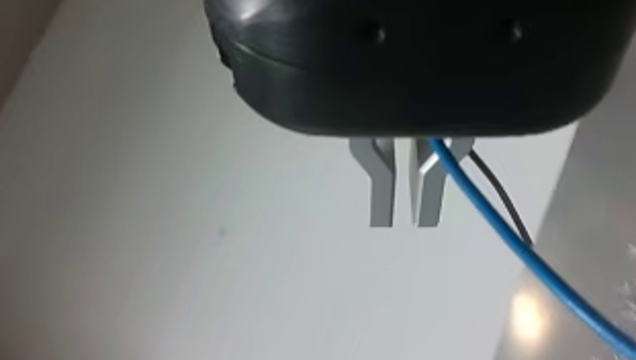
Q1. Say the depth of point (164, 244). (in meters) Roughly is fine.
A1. 1.5

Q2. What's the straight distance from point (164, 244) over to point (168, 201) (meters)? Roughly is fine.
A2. 0.1

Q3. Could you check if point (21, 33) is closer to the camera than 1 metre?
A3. No

